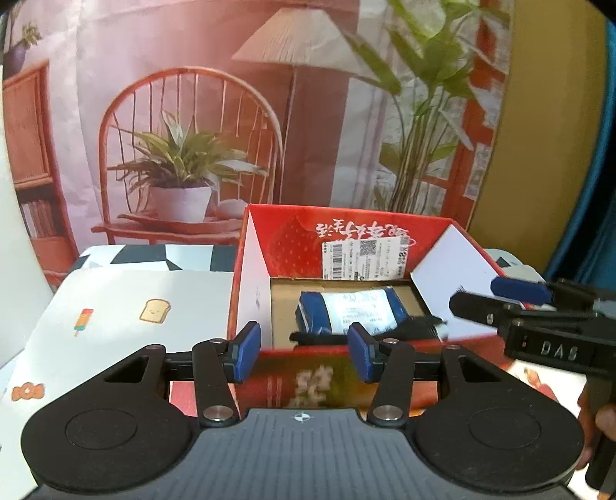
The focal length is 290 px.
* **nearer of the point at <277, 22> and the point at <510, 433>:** the point at <510, 433>
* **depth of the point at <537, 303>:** 17.6 centimetres
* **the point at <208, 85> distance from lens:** 44.3 centimetres
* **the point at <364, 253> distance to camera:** 40.5 centimetres
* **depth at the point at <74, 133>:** 43.0 centimetres
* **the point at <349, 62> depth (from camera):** 44.4 centimetres
